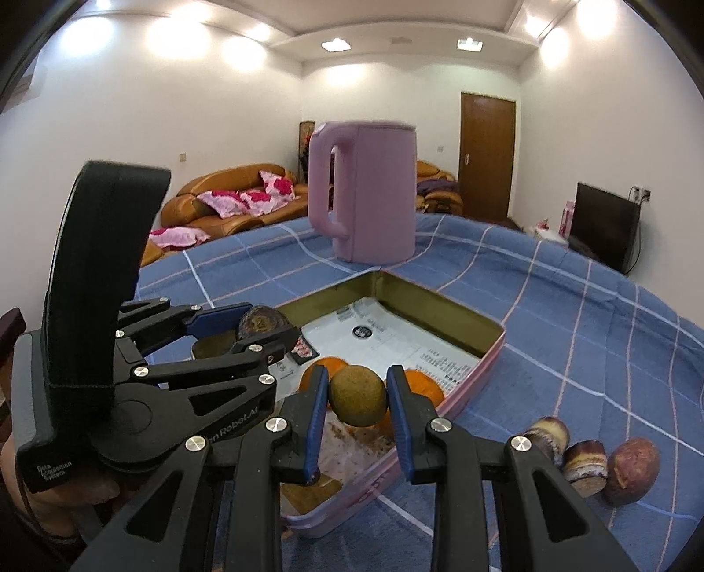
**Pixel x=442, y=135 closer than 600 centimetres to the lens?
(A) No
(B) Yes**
B

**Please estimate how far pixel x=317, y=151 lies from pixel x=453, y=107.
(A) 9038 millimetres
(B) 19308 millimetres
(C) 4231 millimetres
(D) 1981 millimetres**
C

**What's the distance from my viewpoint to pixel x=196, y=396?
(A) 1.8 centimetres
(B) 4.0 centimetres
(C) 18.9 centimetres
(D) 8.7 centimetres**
D

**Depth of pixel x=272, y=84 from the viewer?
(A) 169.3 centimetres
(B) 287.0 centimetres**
B

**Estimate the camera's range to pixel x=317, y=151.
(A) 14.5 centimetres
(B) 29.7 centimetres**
B

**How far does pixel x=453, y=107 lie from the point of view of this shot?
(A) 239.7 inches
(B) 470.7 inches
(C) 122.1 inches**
C

